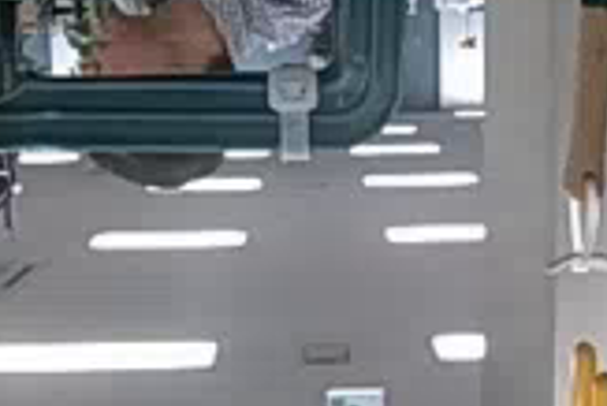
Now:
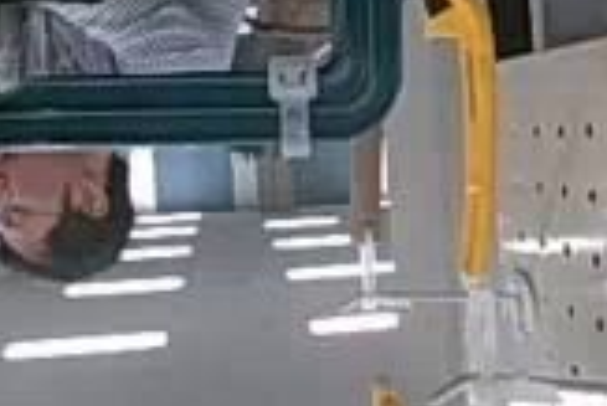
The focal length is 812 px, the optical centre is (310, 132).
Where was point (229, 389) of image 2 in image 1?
[307, 290]
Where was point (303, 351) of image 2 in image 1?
[381, 258]
